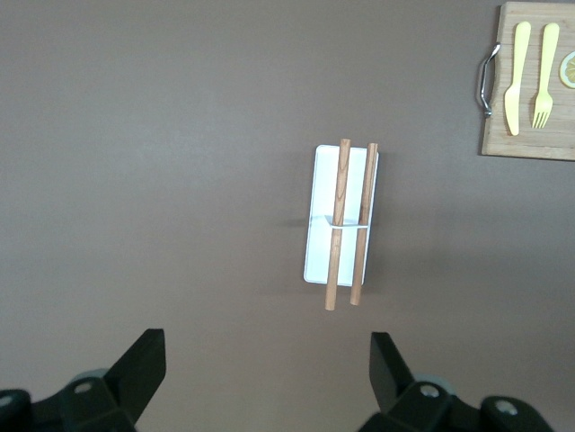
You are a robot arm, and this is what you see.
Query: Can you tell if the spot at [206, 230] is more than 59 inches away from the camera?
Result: No
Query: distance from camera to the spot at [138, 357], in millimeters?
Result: 127 millimeters from the camera.
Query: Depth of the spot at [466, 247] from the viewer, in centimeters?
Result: Around 61.2 centimeters.
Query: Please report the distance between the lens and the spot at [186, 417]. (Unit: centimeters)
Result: Approximately 67.0 centimeters.
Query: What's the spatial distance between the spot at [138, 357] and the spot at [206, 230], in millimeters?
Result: Around 508 millimeters, point to point.
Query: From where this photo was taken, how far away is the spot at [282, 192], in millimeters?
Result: It's about 612 millimeters away.
